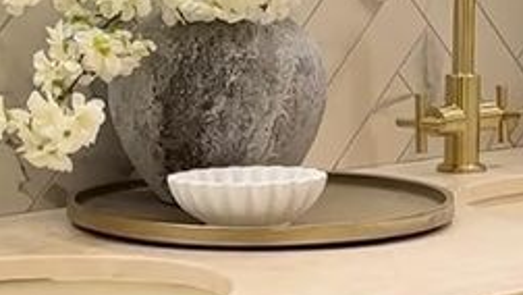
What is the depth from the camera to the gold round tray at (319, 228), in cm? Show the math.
Edge pixels: (72, 223), (454, 206)
Actual span across the line of sight ≈ 35.7 cm
Span in the image = √((454 − 72)² + (223 − 206)²) = 382 px
Focal length ≈ 2230 px
Distance from the camera = focal length × actual span / span in the image = 2230 × 35.7 / 382 = 208.4 cm
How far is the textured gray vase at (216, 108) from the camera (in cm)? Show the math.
Edge pixels: (107, 108), (325, 108)
Actual span across the line of sight ≈ 20.7 cm
Span in the image = 325 − 107 = 218 px
Distance from the camera = focal length × actual span / span in the image = 2230 × 20.7 / 218 = 211.7 cm
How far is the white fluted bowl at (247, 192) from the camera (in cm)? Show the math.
Edge pixels: (168, 190), (325, 190)
Actual span across the line of sight ≈ 14.2 cm
Span in the image = 325 − 168 = 157 px
Distance from the camera = focal length × actual span / span in the image = 2230 × 14.2 / 157 = 201.7 cm
